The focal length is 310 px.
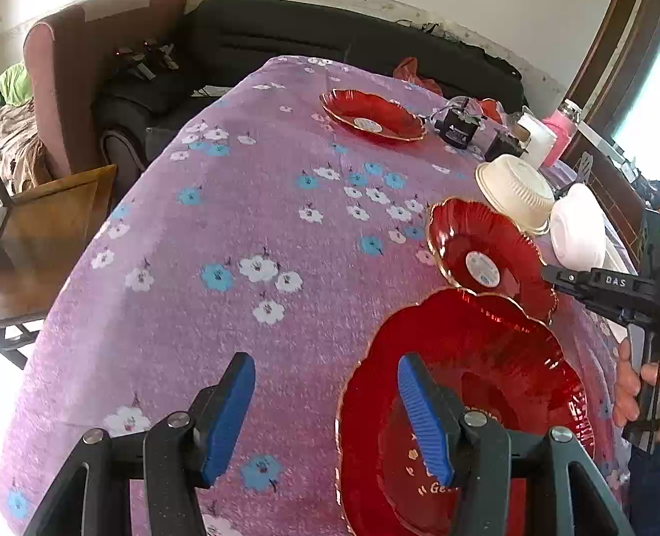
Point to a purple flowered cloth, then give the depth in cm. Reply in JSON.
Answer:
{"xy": [228, 250], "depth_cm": 22.1}

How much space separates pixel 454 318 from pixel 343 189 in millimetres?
176

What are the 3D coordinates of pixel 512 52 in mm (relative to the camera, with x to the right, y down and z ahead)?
(1082, -1286, 1252)

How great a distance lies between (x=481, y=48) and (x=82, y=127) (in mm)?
1984

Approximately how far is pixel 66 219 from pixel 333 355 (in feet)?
2.358

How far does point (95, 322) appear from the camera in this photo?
0.156 metres

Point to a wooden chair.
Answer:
[27, 240]

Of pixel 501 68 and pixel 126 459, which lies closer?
pixel 126 459

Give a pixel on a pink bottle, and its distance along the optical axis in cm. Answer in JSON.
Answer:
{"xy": [561, 133], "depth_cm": 52.1}

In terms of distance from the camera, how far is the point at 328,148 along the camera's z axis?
13.76 inches

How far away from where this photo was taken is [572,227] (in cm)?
29.9

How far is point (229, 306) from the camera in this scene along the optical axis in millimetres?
195

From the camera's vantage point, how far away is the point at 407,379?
102 millimetres

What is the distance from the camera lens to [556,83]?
1312 mm

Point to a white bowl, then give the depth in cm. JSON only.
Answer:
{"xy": [576, 235], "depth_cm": 29.4}

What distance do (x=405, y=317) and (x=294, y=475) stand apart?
111mm

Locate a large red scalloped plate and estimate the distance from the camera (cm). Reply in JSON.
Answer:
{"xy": [504, 381], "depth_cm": 20.4}

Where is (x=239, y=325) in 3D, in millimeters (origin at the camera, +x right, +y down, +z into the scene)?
(-58, 36, 190)

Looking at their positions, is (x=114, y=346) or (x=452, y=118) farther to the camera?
(x=452, y=118)

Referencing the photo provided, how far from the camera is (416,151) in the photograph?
407mm

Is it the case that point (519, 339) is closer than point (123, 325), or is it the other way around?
point (123, 325)

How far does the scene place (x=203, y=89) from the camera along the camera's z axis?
1.200 metres
